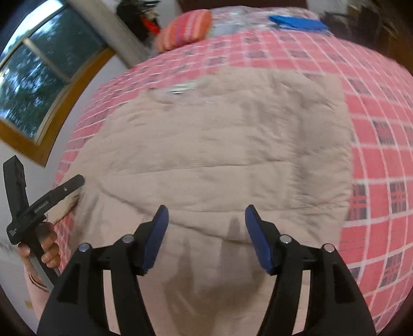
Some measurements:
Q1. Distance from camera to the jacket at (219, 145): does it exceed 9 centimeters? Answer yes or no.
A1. Yes

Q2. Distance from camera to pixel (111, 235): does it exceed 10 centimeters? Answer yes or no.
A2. Yes

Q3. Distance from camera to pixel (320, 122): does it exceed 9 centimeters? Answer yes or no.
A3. Yes

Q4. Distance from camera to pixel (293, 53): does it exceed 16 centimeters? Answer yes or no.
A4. Yes

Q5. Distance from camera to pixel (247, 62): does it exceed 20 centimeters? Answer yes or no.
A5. Yes

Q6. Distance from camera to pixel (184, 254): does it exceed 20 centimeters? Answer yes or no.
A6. No

